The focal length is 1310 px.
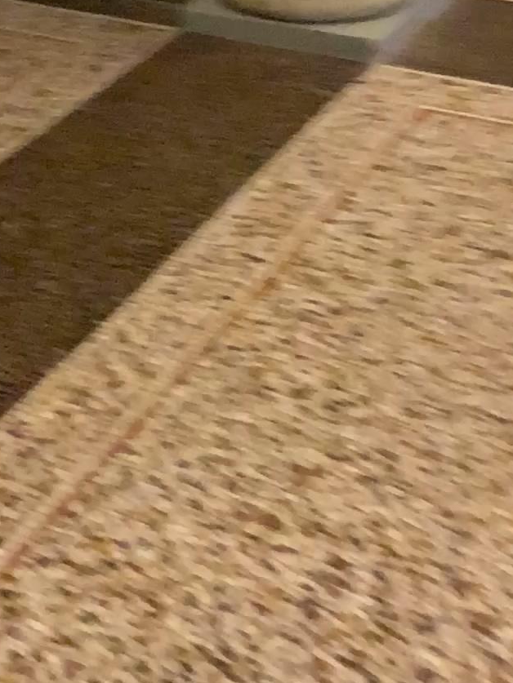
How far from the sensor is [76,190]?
8.54 feet

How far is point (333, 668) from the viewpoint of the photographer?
160 cm

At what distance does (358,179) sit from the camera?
8.56 feet

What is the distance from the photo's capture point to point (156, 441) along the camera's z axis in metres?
1.95

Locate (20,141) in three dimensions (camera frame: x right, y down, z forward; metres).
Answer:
(-0.51, -0.43, 2.80)

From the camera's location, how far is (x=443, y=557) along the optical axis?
5.74ft

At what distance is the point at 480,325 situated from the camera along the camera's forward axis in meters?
2.18

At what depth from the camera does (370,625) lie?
5.42 ft

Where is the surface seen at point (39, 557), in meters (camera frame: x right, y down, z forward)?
(-0.29, 0.29, 1.75)

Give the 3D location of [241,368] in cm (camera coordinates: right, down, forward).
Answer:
(-2, 4, 210)

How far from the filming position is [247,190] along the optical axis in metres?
2.58

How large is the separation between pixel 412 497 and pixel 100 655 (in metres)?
0.50

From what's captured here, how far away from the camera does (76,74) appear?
10.1 ft
